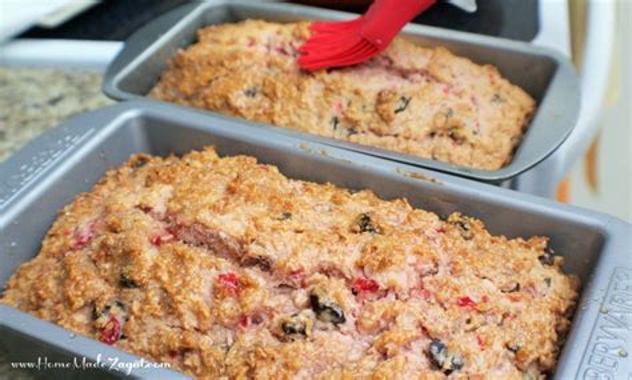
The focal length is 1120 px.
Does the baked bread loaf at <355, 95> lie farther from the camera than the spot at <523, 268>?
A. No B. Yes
B
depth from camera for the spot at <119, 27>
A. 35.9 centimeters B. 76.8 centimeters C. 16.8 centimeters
B
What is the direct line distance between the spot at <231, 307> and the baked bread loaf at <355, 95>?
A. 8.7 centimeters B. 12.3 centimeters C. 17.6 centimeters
C
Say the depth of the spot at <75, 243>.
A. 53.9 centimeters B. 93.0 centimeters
A
